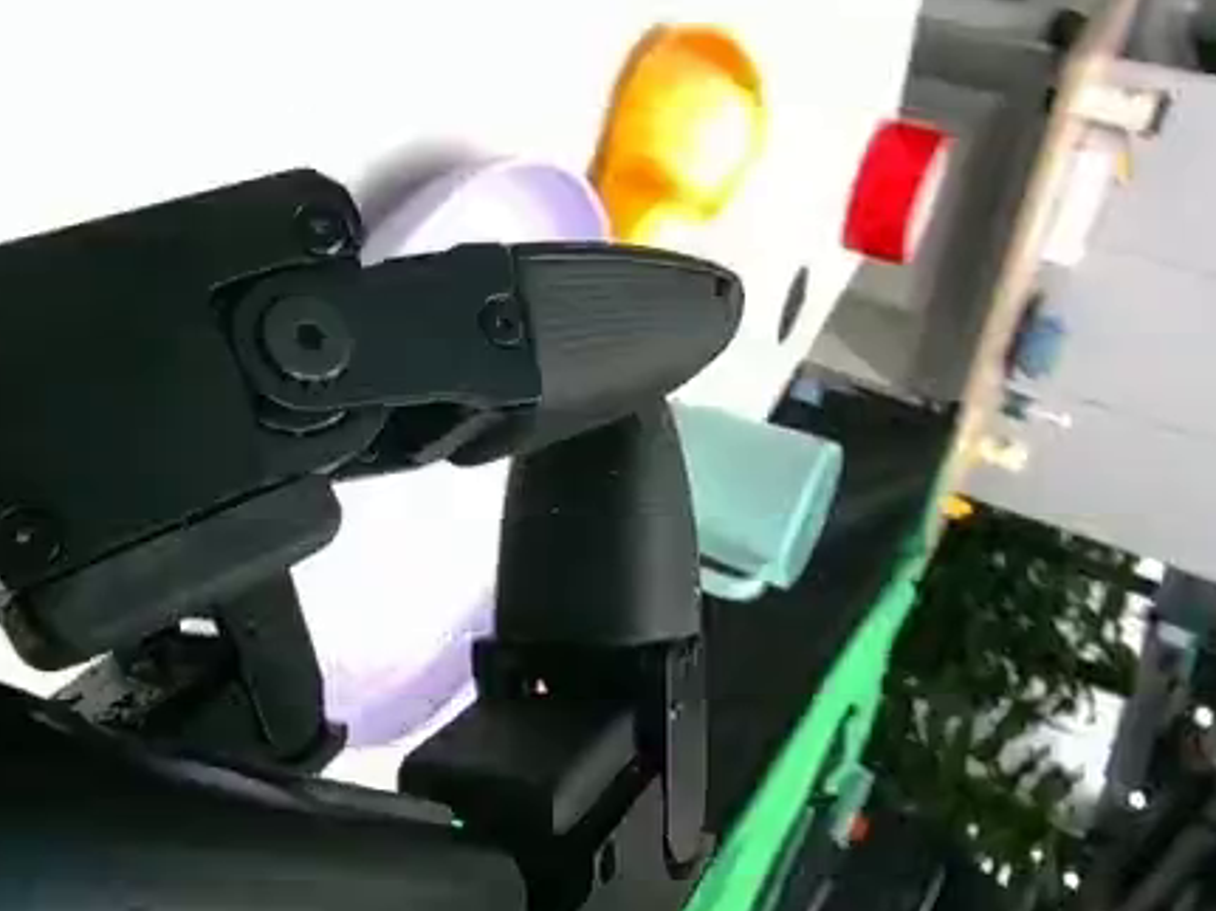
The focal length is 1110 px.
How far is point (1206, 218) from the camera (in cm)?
212.3
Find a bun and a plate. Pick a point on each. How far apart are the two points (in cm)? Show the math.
Bun: pixel (675, 108), depth: about 39.4 cm
Plate: pixel (433, 215), depth: about 27.9 cm
Difference across the image: about 11.0 cm
Depth difference = 39.4 - 27.9 = 11.5 cm
Distance = sqrt(difference across the image^2 + depth difference^2) = sqrt(11.0^2 + 11.5^2) = 15.9 cm
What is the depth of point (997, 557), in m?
4.075
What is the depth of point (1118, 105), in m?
1.981
